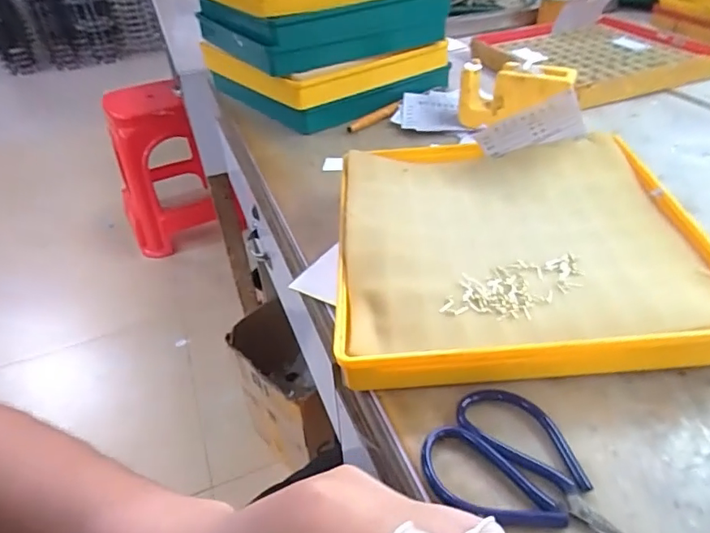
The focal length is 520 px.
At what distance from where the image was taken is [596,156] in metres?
0.484

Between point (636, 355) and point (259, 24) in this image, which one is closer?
point (636, 355)

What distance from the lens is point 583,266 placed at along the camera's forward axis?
0.377 meters

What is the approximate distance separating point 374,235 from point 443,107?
0.366m

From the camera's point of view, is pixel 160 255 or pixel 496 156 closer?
pixel 496 156

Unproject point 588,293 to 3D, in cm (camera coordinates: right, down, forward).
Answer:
(16.4, 1.9, 35.6)

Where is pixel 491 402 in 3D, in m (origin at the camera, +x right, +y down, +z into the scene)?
(0.085, 0.084, 0.318)

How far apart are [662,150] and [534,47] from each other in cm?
36.3

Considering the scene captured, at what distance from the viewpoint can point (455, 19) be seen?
102.6 centimetres

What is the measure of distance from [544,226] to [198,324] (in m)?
1.320

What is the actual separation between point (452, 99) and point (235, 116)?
1.012 feet

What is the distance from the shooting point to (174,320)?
1586mm

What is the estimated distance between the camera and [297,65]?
64.5 cm

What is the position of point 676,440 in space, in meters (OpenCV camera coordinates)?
(0.188, 0.101, 0.294)

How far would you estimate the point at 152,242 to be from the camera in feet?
5.808

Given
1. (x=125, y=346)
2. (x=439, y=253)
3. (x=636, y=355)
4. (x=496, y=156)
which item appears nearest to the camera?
(x=636, y=355)

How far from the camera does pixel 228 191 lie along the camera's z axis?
1030 mm

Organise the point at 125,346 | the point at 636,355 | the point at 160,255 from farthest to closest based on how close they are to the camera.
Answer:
the point at 160,255 → the point at 125,346 → the point at 636,355

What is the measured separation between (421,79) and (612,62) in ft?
1.017

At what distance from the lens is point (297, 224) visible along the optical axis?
509mm

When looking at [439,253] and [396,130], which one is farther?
[396,130]

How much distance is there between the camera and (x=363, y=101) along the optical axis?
0.692 metres

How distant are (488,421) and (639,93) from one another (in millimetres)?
616
